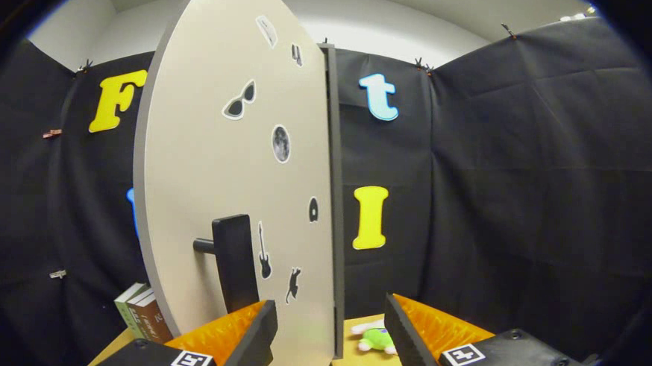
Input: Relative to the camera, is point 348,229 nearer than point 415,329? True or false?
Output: False.
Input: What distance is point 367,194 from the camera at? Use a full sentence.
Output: By my estimate, point 367,194 is 103.7cm from the camera.
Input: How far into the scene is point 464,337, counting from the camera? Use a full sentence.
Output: Looking through the camera, point 464,337 is about 7.2cm away.
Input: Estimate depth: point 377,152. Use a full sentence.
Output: Point 377,152 lies at roughly 102.5cm from the camera.
